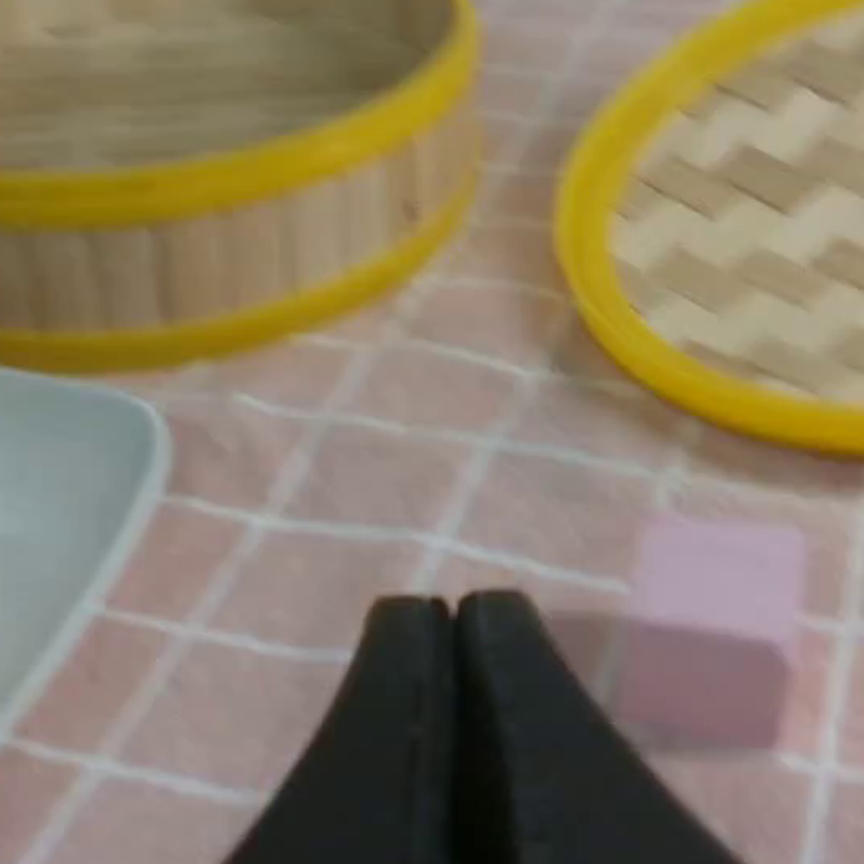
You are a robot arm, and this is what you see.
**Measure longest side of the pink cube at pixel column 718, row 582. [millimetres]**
About 47 millimetres

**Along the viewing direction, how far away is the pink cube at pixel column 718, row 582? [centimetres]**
About 29.5 centimetres

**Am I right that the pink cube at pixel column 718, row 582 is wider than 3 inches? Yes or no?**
No

